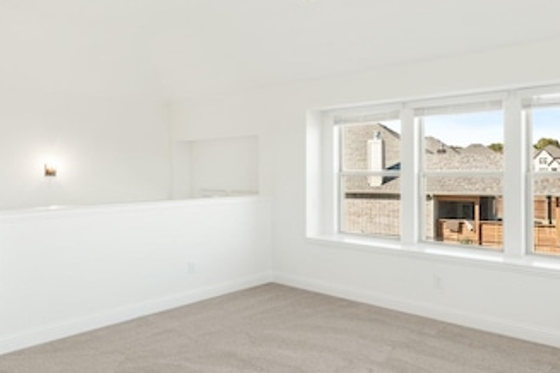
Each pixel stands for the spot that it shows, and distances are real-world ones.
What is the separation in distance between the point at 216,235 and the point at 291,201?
979mm

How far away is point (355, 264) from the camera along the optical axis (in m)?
5.19

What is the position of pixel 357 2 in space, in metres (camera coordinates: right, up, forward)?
(0.66, 1.57, 4.09)

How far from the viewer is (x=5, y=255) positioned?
3888 mm

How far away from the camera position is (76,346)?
3976mm

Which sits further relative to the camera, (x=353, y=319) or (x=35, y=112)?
(x=35, y=112)

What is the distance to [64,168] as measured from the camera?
5.85 meters

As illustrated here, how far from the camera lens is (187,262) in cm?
518

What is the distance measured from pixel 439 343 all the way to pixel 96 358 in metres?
2.67

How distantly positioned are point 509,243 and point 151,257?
3414 mm

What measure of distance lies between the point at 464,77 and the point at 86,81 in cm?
424

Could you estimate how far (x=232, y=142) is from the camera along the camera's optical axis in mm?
6630

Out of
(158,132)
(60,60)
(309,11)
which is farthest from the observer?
(158,132)

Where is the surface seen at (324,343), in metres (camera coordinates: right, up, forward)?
(0.37, -1.27, 3.98)

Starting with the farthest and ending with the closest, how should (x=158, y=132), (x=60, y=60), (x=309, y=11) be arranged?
(x=158, y=132)
(x=60, y=60)
(x=309, y=11)

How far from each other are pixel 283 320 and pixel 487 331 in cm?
179

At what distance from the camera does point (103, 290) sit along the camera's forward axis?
448 centimetres

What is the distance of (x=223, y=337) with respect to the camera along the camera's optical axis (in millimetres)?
4126

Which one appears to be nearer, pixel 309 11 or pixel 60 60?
pixel 309 11

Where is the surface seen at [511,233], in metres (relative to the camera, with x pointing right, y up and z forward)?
(2.13, -0.43, 4.43)

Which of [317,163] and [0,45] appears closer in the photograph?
[0,45]

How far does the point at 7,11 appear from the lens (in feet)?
15.1

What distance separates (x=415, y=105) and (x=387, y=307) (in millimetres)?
2094
